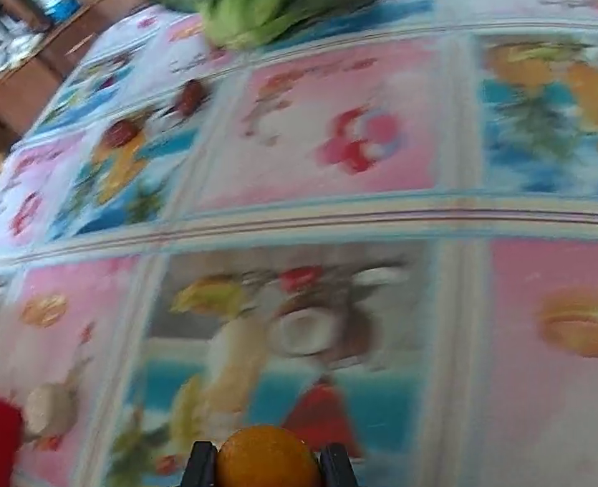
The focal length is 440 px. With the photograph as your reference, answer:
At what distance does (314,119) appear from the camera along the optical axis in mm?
226

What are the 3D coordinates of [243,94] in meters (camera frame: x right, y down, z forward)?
(-0.033, -0.097, 0.272)

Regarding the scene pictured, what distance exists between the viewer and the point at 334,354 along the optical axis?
14.7 cm

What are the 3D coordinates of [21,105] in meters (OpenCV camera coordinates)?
(-0.969, -0.558, 1.324)

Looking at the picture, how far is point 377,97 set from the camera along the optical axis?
0.22 metres

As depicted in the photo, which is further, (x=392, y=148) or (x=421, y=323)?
(x=392, y=148)

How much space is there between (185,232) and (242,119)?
81mm

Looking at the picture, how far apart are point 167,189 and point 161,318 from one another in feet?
0.28

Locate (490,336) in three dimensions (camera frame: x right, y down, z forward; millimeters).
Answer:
(61, 27, 129)

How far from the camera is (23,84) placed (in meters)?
1.23

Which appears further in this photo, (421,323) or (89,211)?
(89,211)

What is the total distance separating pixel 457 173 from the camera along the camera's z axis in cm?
17.1

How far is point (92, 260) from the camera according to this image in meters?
0.24

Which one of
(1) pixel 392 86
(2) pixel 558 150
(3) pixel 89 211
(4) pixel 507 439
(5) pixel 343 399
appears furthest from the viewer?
(3) pixel 89 211

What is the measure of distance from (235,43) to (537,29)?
201mm

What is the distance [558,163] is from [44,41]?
1.47 meters

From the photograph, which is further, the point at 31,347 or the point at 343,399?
the point at 31,347

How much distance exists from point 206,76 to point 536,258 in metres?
0.26

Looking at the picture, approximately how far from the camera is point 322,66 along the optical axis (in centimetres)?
25.5

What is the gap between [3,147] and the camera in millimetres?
1744

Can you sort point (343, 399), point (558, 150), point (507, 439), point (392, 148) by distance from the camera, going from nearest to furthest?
point (507, 439), point (343, 399), point (558, 150), point (392, 148)

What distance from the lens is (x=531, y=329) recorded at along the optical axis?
12.5 cm
